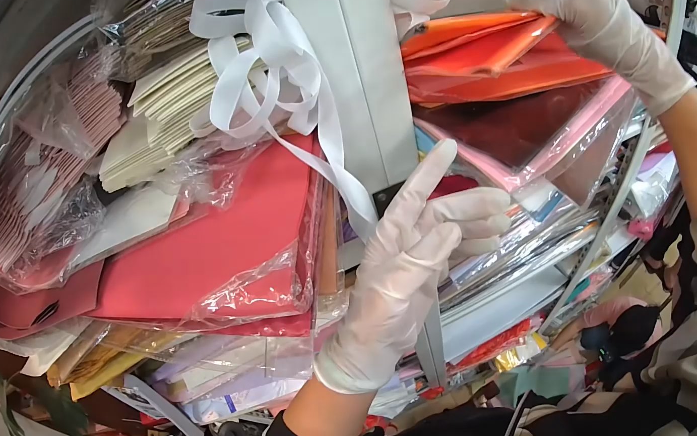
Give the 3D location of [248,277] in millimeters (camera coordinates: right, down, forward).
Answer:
(-60, 34, 173)

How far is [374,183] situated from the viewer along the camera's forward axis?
310 millimetres

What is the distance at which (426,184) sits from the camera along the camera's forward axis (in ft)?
0.715

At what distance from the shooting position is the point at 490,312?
842 millimetres

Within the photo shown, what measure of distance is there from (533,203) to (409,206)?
0.428 ft

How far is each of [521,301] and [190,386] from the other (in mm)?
998

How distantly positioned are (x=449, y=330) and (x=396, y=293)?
2.710 feet

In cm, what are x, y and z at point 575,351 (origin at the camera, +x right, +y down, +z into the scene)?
(124.3, 73.6, 125.3)

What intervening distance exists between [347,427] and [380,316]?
0.561 feet

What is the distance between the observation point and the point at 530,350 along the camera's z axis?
45.81 inches

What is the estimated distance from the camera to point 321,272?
8.40 inches

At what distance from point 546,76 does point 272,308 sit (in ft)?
1.239

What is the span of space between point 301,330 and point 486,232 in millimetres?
150

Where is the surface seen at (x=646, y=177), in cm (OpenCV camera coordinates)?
(82.3, -13.6, 55.6)

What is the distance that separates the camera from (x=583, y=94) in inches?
10.77

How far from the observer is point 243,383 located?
1.618ft

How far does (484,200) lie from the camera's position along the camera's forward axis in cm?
20.9

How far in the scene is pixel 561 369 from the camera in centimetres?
122.6
